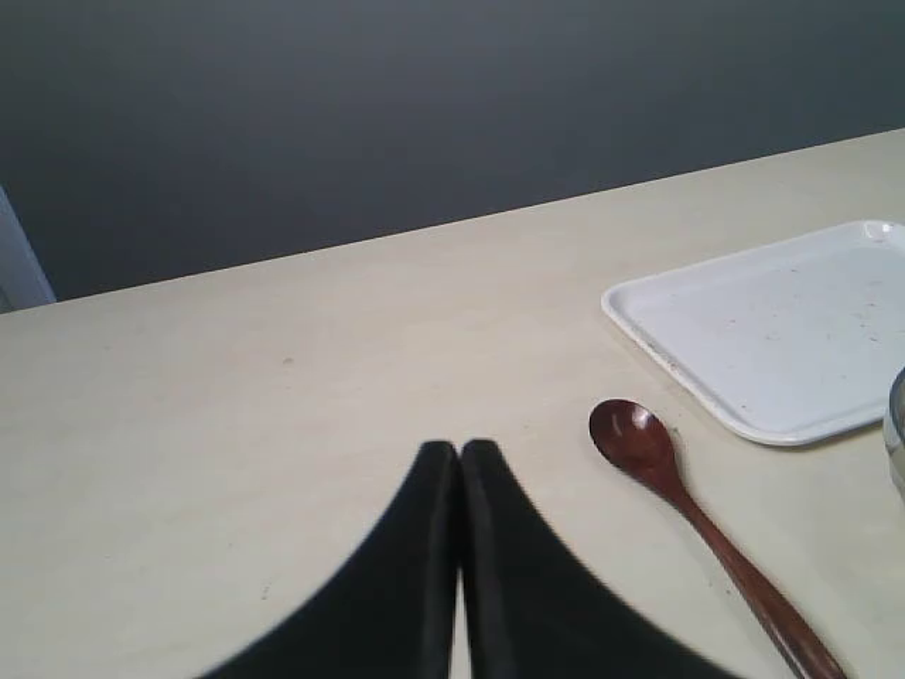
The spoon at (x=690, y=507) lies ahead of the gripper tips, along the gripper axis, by 19 cm.
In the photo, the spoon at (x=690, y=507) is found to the right of the gripper.
